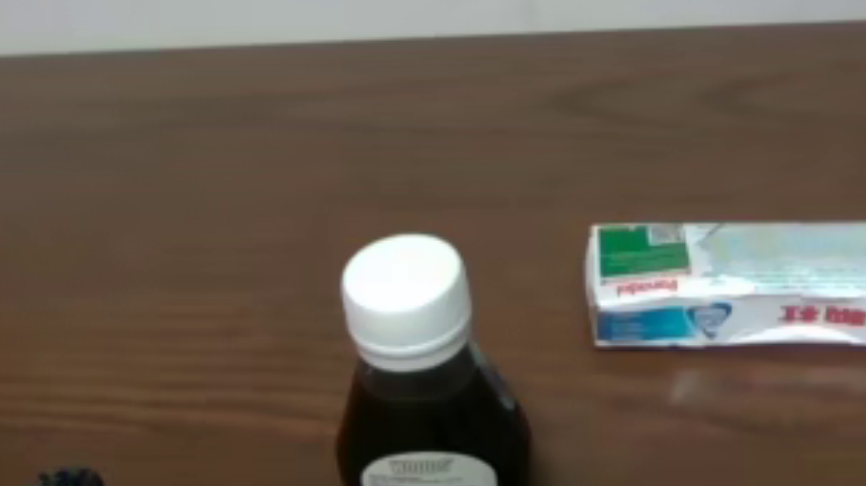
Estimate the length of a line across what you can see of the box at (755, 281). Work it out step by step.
Real span ≈ 4.6 cm
Edges: (755, 224), (755, 341)
Span in pixels = 341 - 224 = 117 px
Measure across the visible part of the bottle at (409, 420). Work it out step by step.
Real span ≈ 4.7 cm
Edges: (341, 425), (521, 413)
Span in pixels = √((521 - 341)² + (425 - 413)²) = 180 px
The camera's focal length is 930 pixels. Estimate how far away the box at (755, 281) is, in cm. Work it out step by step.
Depth = focal length · real span / span in pixels = 930 · 4.6 / 117 = 36.6 cm
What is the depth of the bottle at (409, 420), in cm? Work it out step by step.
Depth = focal length · real span / span in pixels = 930 · 4.7 / 180 = 24.3 cm
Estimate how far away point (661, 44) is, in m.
0.581
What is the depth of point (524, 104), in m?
0.527
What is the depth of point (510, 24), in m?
0.605
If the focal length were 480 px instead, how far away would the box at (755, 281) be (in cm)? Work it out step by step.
Depth = focal length · real span / span in pixels = 480 · 4.6 / 117 = 18.9 cm
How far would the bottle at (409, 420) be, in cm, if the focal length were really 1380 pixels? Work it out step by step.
Depth = focal length · real span / span in pixels = 1380 · 4.7 / 180 = 36.0 cm
